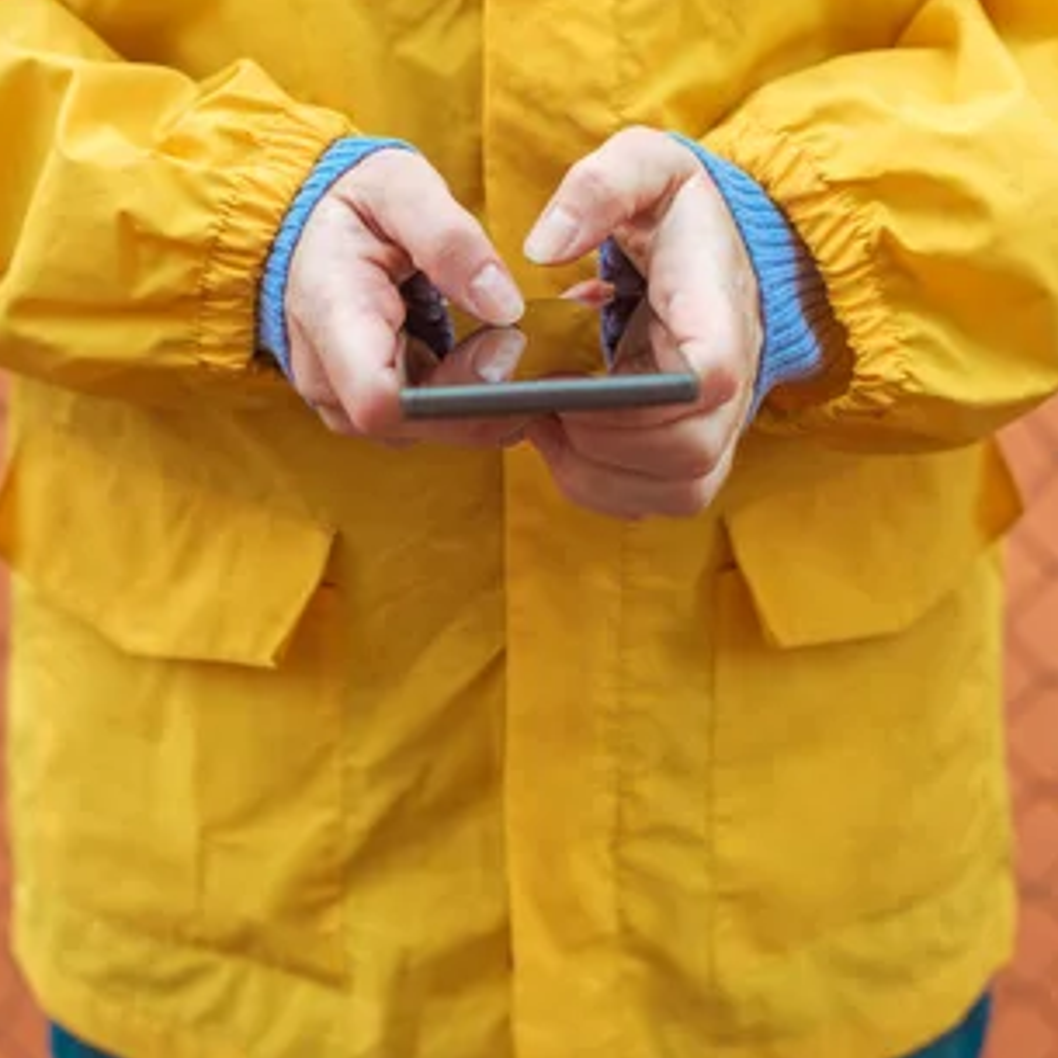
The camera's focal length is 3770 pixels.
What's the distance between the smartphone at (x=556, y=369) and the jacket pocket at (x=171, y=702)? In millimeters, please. Approx. 161 millimeters.
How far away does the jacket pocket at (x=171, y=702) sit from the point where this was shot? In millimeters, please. Approx. 1077 millimeters.
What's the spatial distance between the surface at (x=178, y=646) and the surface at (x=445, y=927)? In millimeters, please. Approx. 112 millimeters.
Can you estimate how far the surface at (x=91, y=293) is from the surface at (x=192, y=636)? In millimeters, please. Approx. 115 millimeters.
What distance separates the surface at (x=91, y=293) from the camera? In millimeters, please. Approx. 986 millimeters.
